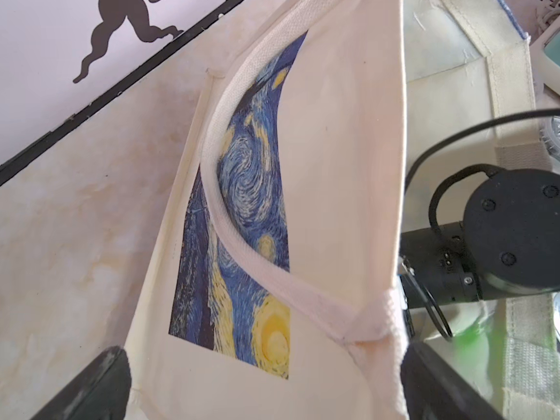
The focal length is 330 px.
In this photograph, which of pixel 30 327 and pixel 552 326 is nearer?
pixel 552 326

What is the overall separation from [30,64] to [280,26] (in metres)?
0.38

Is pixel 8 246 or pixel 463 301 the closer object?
pixel 463 301

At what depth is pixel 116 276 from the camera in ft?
1.31

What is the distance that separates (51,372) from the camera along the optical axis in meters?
0.36

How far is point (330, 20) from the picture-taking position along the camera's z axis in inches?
7.29

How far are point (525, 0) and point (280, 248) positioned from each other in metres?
0.69

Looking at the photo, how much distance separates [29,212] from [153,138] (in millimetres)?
186

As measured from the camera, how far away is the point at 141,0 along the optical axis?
0.46 meters

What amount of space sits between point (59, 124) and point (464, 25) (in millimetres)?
535

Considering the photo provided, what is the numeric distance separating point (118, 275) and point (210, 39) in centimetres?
37.2

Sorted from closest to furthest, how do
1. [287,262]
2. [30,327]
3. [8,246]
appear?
[287,262] → [30,327] → [8,246]

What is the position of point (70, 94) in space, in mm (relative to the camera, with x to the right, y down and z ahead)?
(-317, -164, 461)

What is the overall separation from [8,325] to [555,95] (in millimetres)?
804

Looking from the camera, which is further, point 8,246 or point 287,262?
point 8,246

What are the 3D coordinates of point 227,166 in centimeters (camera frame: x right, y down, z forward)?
(-4.2, -3.3, 25.2)

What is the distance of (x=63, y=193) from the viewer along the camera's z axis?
42.6 centimetres

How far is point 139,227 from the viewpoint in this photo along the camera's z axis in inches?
16.46

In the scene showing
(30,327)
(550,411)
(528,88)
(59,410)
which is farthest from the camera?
(30,327)

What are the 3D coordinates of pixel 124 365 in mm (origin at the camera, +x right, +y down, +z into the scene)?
(-46, 42, 97)

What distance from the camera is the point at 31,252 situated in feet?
1.31

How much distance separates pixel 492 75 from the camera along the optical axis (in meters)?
0.30

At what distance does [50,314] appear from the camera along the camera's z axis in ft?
1.25
